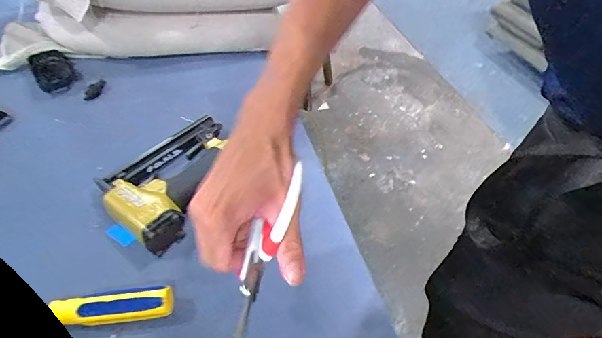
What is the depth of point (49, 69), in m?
0.688
